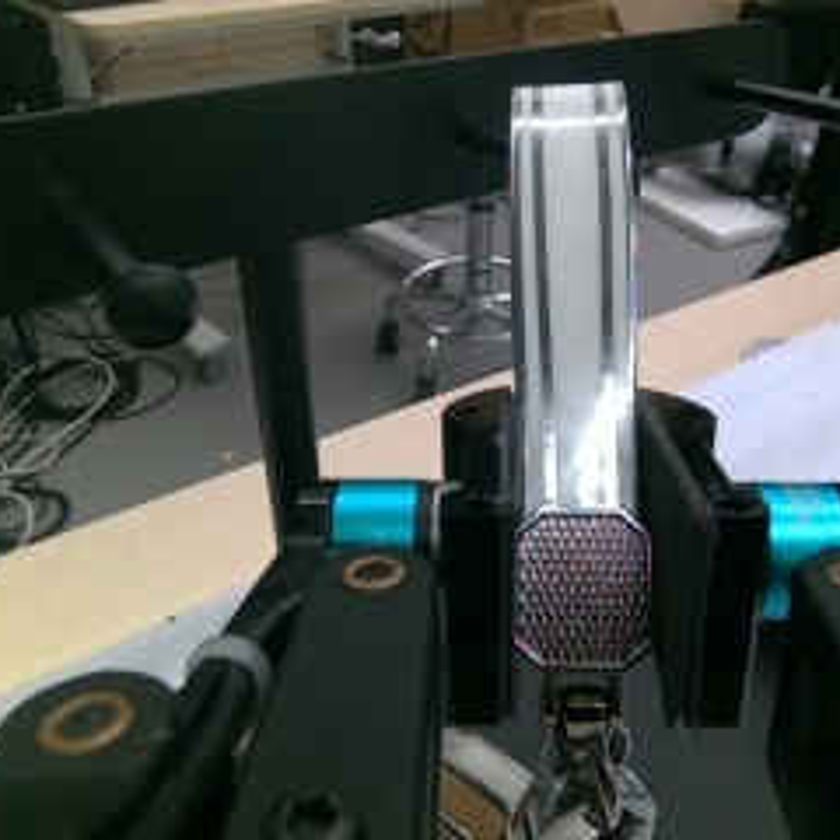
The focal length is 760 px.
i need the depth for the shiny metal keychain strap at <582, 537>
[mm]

Around 84 mm

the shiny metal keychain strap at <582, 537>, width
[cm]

Around 1.3 cm

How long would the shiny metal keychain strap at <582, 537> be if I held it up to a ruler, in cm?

Around 7.2 cm

